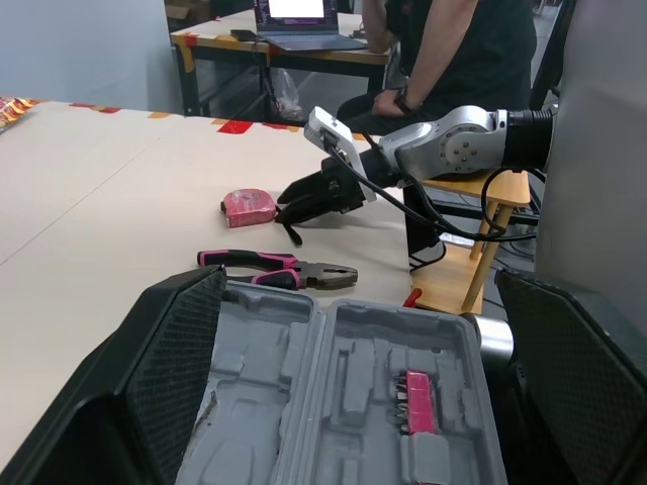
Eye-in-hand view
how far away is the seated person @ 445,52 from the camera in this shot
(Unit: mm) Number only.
934
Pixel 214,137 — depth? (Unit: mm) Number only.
654
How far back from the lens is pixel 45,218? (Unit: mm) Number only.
445
